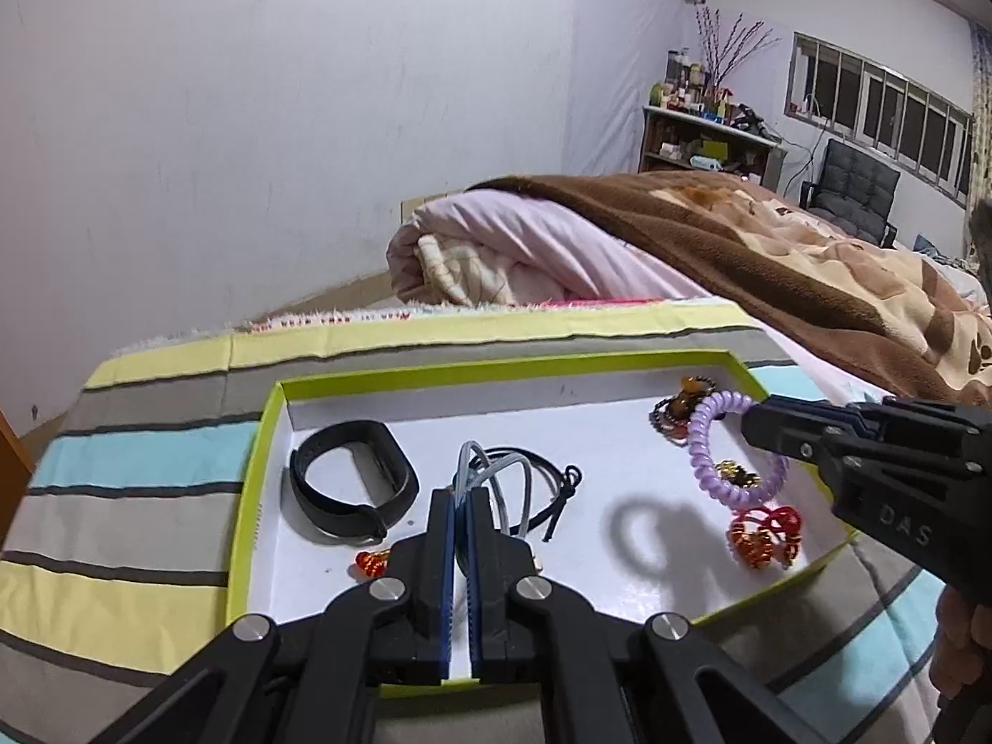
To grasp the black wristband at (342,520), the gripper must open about 52 mm.
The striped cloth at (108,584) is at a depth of 144 mm.
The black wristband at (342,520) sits 174 mm from the camera.
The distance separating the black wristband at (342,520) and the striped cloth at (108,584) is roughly 128 mm.
